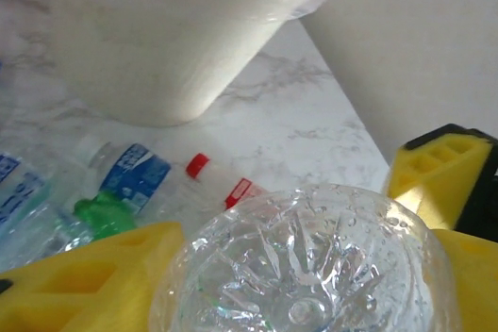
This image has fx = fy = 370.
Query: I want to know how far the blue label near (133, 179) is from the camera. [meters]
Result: Approx. 0.359m.
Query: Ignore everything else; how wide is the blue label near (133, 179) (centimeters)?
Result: Approx. 4.6cm.
